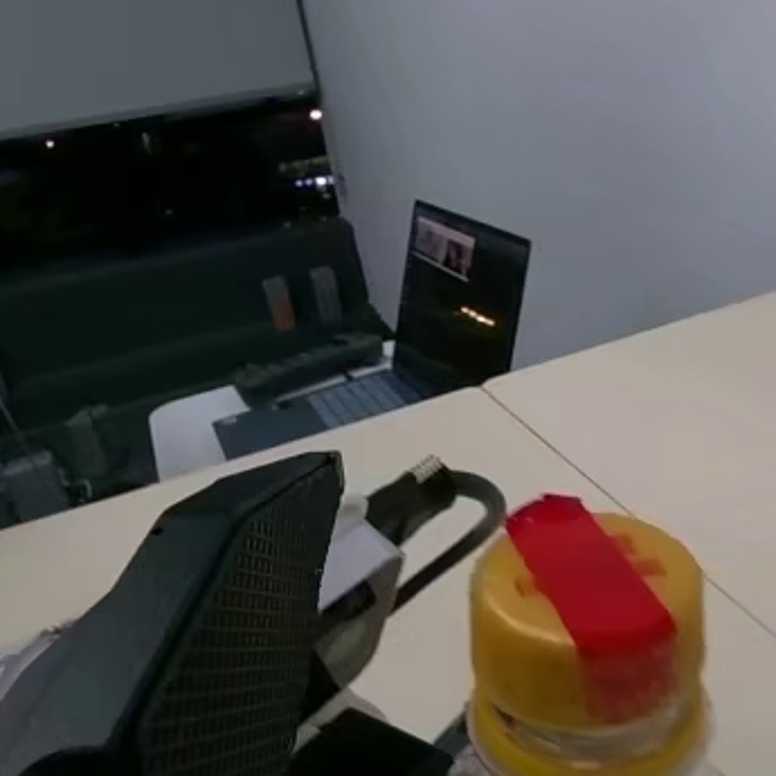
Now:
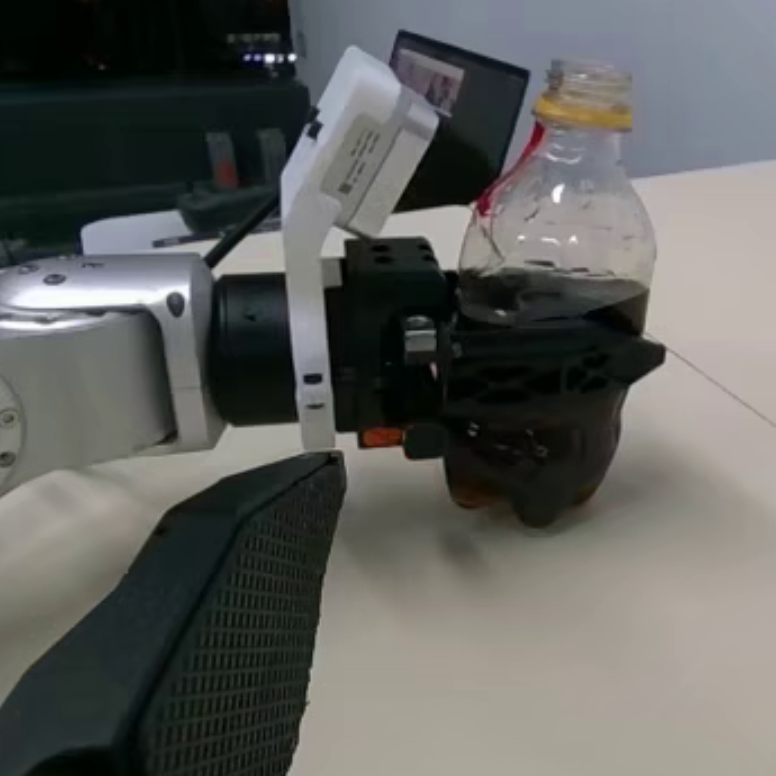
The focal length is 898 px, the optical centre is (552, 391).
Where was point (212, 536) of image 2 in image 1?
on the gripper
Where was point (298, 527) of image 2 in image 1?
on the gripper
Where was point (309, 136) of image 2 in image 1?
hidden
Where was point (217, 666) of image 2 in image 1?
on the gripper
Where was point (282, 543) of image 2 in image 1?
on the gripper
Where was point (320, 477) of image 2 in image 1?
on the gripper
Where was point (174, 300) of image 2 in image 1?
hidden
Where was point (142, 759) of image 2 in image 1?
on the gripper
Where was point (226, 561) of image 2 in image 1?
on the gripper
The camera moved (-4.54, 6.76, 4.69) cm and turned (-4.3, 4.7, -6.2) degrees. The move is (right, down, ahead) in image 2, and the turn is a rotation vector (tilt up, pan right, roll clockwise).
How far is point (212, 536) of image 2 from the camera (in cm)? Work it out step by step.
Match in image 1: it moves with the camera, so can't triangulate
Depth: about 7.3 cm
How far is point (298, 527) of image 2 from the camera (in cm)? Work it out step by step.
Match in image 1: it moves with the camera, so can't triangulate
Depth: about 8.8 cm
